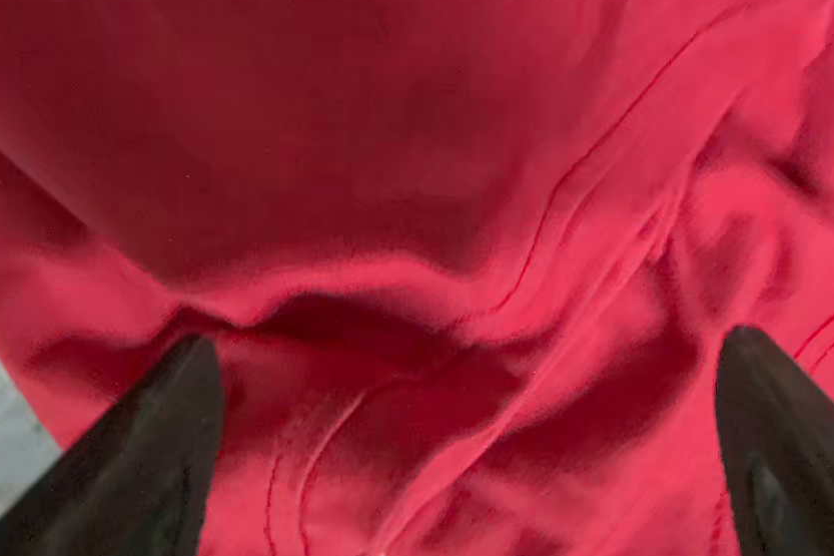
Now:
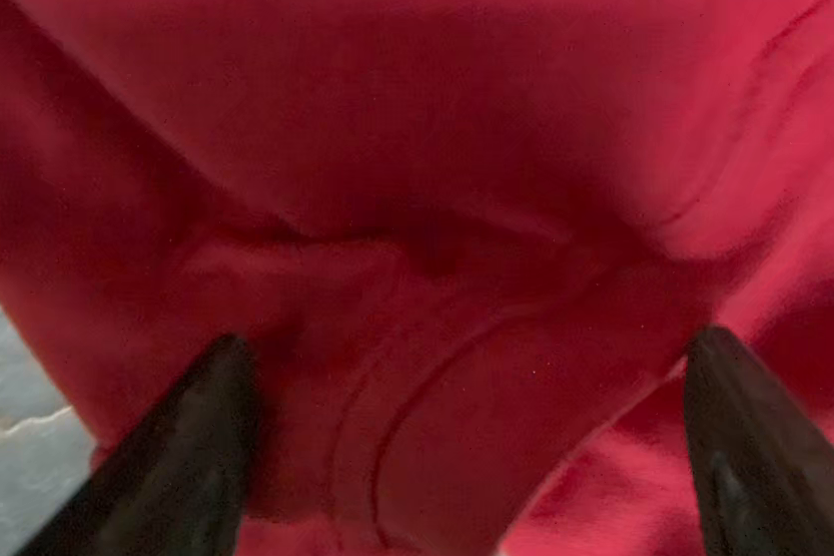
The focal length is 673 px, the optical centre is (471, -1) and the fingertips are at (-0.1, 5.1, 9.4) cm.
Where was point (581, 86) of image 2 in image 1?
[435, 225]
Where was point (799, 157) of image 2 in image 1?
[585, 255]
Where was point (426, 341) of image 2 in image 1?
[332, 402]
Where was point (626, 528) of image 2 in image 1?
[493, 545]
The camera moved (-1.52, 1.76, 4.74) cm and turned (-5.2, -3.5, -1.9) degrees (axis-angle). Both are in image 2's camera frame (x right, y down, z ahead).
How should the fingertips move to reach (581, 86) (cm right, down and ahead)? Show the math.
Same point in image 1: (435, 225)
Lens distortion: small
With the camera's turn undone = (435, 225) rotated by (5.2, 3.5, 1.9) degrees = (470, 158)
Shift in x = 470 - 581 = -111 px
Pixels from centre = 470 - 471 = -1 px
Depth = (focal length × move right - pixels from centre × move ahead) / shift = (673 × (-1.52) - (-1) × 4.74) / (-111) = (-1022.96 - (-4.74)) / (-111) = -1018.22 / (-111) = 9.2 cm
Right of the camera = (x - centre x) × depth / focal length = (581 - 471) × 9.2 / 673 = 1.5 cm
Down from the camera = (y - centre y) × depth / focal length = (86 - (-1)) × 9.2 / 673 = 1.2 cm
From the fingertips = (right, down, depth) - fingertips = (1.5, 1.2, 9.2) - (-0.1, 5.1, 9.4) = (1.6, -3.9, -0.2) cm
Would the fingertips close on that exact spot? no
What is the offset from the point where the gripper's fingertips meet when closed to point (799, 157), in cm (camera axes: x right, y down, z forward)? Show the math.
Same point in image 1: (585, 255)
Lens distortion: small
With the camera's turn undone = (585, 255) rotated by (5.2, 3.5, 1.9) degrees = (616, 194)
Shift in x = 616 - 799 = -183 px
Pixels from centre = 616 - 471 = 145 px
Depth = (focal length × move right - pixels from centre × move ahead) / shift = (673 × (-1.52) - 145 × 4.74) / (-183) = (-1022.96 - 687.3) / (-183) = -1710.26 / (-183) = 9.3 cm
Right of the camera = (x - centre x) × depth / focal length = (799 - 471) × 9.3 / 673 = 4.5 cm
Down from the camera = (y - centre y) × depth / focal length = (157 - (-1)) × 9.3 / 673 = 2.2 cm
From the fingertips = (right, down, depth) - fingertips = (4.5, 2.2, 9.3) - (-0.1, 5.1, 9.4) = (4.6, -2.9, -0.1) cm
Would the fingertips close on that exact spot? no
